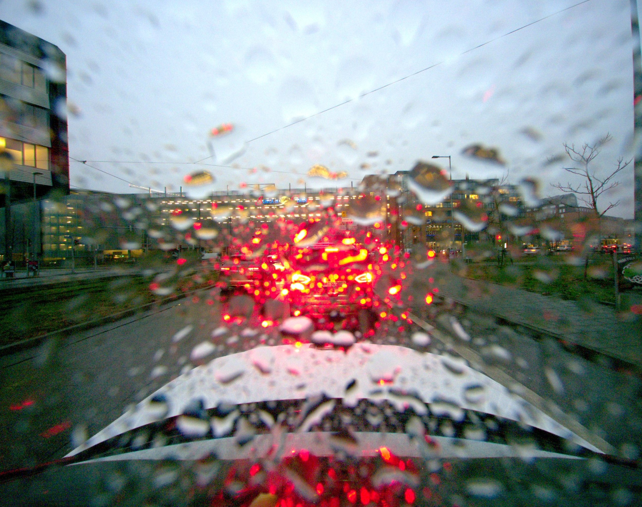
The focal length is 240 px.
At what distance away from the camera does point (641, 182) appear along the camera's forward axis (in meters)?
5.01

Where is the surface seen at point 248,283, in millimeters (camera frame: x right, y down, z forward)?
(-3190, 1296, 9955)

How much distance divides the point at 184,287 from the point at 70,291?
5.15 m

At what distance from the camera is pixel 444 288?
8885mm

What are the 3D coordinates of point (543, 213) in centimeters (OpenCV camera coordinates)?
(2879, -510, 3176)

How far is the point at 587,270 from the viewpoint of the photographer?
8.58 metres

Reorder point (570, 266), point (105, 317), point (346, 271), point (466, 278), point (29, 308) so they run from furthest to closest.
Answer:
point (570, 266), point (466, 278), point (29, 308), point (105, 317), point (346, 271)

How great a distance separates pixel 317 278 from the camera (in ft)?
15.8

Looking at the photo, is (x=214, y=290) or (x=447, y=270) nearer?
(x=214, y=290)

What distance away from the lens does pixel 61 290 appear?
10.8 m

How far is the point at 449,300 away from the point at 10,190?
1246 inches

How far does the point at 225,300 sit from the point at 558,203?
518 inches

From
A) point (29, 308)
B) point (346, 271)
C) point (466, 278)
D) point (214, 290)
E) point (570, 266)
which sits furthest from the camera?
point (570, 266)

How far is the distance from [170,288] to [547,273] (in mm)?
17458

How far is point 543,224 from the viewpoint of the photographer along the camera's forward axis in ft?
106

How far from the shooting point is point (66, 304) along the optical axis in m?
7.15

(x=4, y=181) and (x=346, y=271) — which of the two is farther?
(x=4, y=181)

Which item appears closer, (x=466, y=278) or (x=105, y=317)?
(x=105, y=317)

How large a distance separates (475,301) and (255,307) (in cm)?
791

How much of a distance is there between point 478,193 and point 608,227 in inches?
451

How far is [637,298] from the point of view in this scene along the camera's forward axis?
5.03 meters

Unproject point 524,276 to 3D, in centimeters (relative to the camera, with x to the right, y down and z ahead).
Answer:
(862, 105, 1041)

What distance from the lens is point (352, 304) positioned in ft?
15.7
